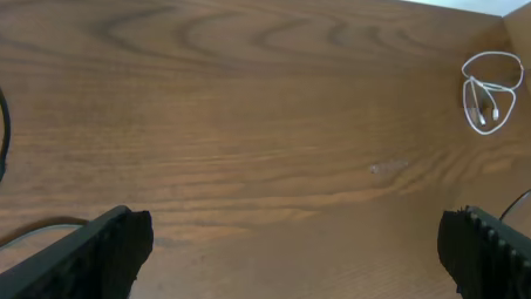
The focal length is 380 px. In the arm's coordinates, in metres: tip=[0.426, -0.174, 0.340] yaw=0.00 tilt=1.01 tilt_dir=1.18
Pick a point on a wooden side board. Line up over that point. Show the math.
Wooden side board: at (233, 101)
Where the gripper would land: (111, 259)
Gap right in the image: about 0.106 m
Gap up in the image: about 0.189 m
Image right, in the arm's axes = (cos(yaw), sin(yaw)) = (cos(0.00), sin(0.00)) = (1.000, 0.000)
Image up, in the arm's axes = (-sin(yaw), cos(yaw)) = (0.000, 1.000)
Move = gap right * image right + gap up * image up = 0.106 * (1.000, 0.000) + 0.189 * (0.000, 1.000) = (0.106, 0.189) m
Goal = tip + move = (0.426, -0.174) + (0.106, 0.189) = (0.532, 0.015) m
Length of the move = sqrt(0.106^2 + 0.189^2) = 0.217 m
Already lined up (within 0.02 m)? 0.217 >= 0.02, so no
